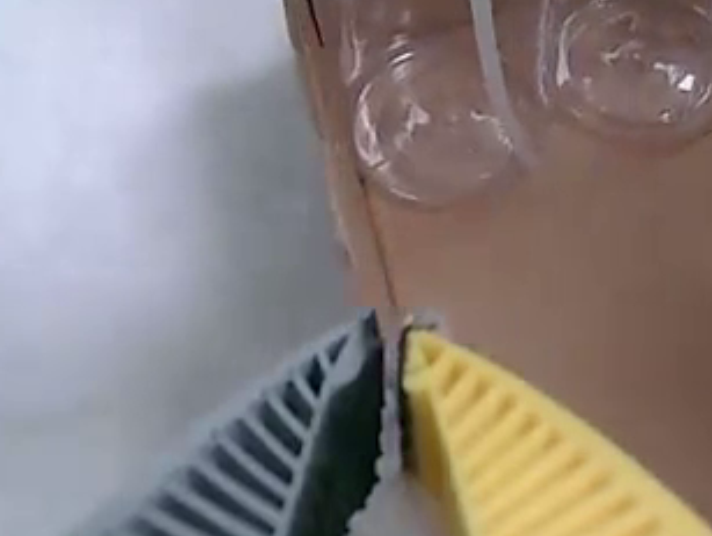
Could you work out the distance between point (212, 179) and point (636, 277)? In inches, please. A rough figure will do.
3 inches
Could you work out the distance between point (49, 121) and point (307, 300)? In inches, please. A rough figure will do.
2 inches
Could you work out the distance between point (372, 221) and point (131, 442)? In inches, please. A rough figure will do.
2 inches
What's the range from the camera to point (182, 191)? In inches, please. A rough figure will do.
7 inches
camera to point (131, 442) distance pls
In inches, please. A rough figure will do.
7 inches
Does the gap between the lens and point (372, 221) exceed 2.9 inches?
yes
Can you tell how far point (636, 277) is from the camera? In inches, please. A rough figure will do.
7 inches
